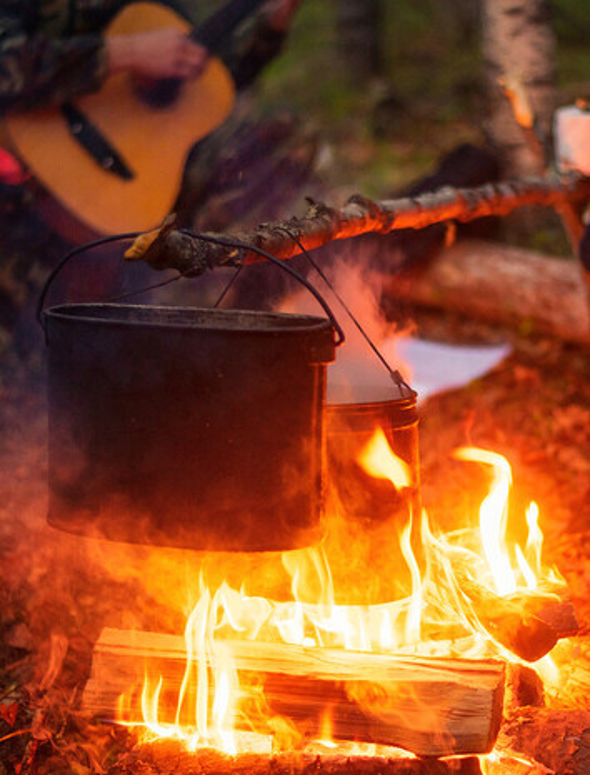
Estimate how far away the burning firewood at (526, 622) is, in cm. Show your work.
Endpoints: (475, 613), (581, 615)
True size ≈ 32.3 cm
Apparent size = √((581 - 475)² + (615 - 613)²) = 106 px
Focal length ≈ 860 px
Distance from the camera = focal length × true size / apparent size = 860 × 32.3 / 106 = 262.1 cm
